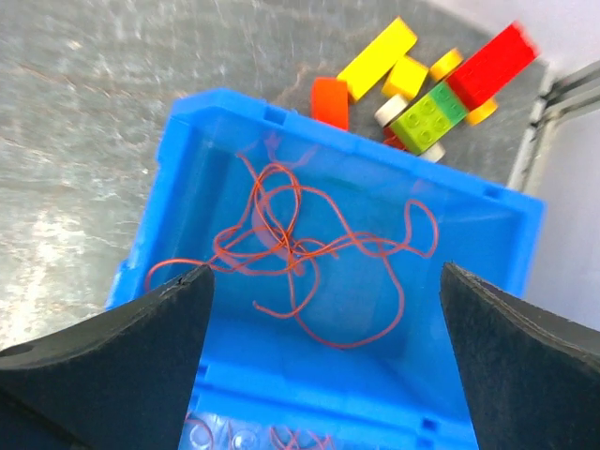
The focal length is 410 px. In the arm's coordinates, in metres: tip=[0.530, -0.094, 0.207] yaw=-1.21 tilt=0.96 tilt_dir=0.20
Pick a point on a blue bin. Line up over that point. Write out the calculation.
Blue bin: pixel (373, 394)
Going straight down, the gripper lands at: (280, 259)
Offset right in the picture ≈ 0.046 m
Offset up in the picture ≈ -0.077 m
Picture right, in the arm's axes = (cos(yaw), sin(yaw)) = (cos(-1.21), sin(-1.21)) = (0.353, -0.936)
Picture up, in the arm's axes = (-sin(yaw), cos(yaw)) = (0.936, 0.353)
Move = offset right × picture right + offset up × picture up = 0.046 × (0.353, -0.936) + (-0.077) × (0.936, 0.353) = (-0.056, -0.070) m
Target = tip + move = (0.530, -0.094) + (-0.056, -0.070) = (0.474, -0.164) m
Length of the move = √((-0.056)² + (-0.070)²) = 0.090 m
Lined up already (within 0.02 m)? 0.090 ≥ 0.02, so no
